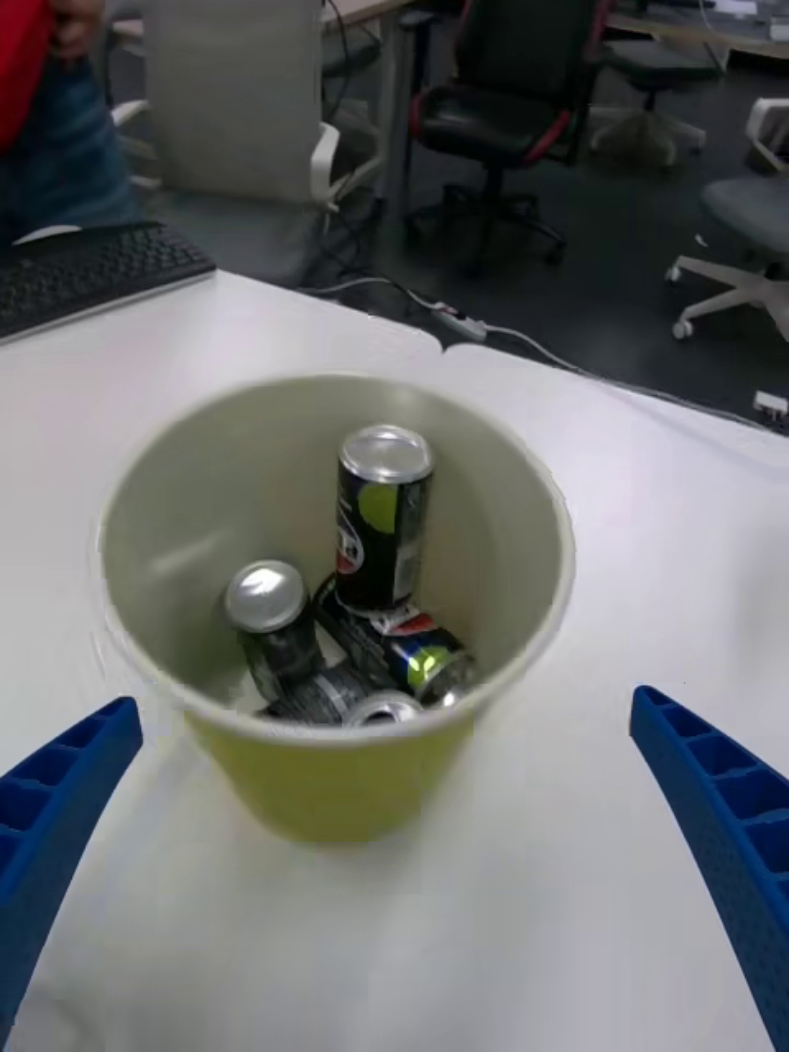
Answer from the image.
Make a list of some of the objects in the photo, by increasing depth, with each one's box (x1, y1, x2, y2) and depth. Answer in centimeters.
1. black soda can: [335, 424, 434, 613], 32.5 cm
2. yellow bucket: [95, 375, 574, 842], 36.3 cm
3. black soda can: [258, 661, 371, 727], 36.5 cm
4. black soda can: [314, 577, 475, 708], 36.5 cm
5. black soda can: [224, 561, 324, 700], 38.5 cm
6. black keyboard: [0, 222, 215, 342], 76.5 cm
7. gray office chair: [115, 0, 335, 288], 172.1 cm
8. white power strip: [432, 302, 488, 344], 221.3 cm
9. black red office chair: [406, 0, 610, 273], 222.5 cm
10. gray office chair: [590, 39, 723, 168], 294.0 cm

